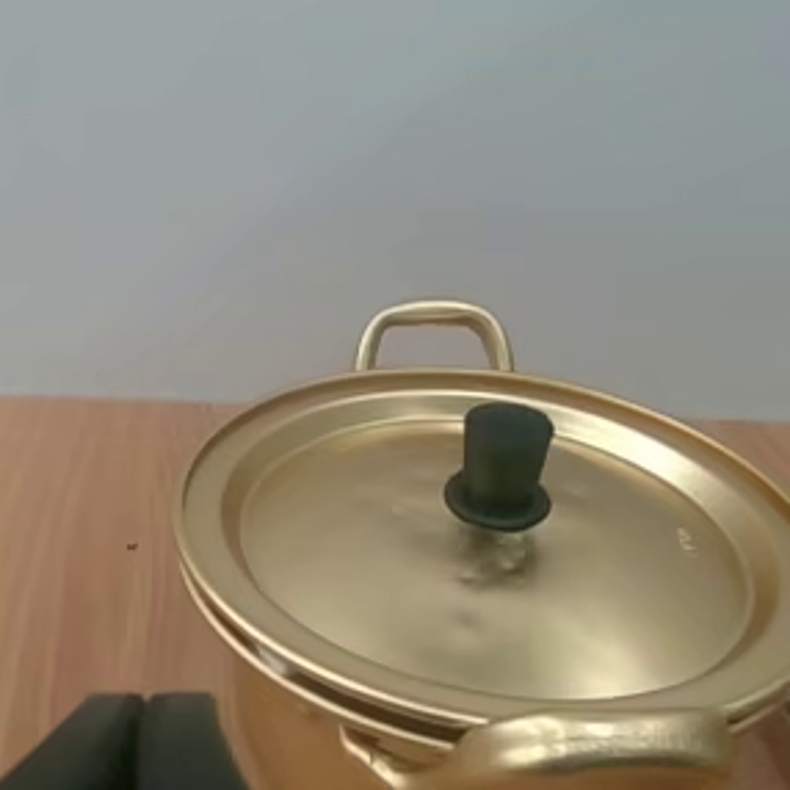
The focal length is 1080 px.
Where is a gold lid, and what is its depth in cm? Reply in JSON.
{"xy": [675, 584], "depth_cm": 27.0}
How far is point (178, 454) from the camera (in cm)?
45.4
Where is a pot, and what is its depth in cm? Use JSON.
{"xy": [509, 600], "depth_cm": 25.6}
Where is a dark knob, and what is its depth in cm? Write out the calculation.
Pixel: (495, 490)
Edge pixels: (496, 528), (500, 404)
Size in the image = √((500 - 496)² + (528 - 404)²) = 124 px
Actual size ≈ 3.2 cm
Depth = focal length · actual size / size in the image = 1080 · 3.2 / 124 = 27.9 cm
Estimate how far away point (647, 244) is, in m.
0.45
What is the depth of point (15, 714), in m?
0.32
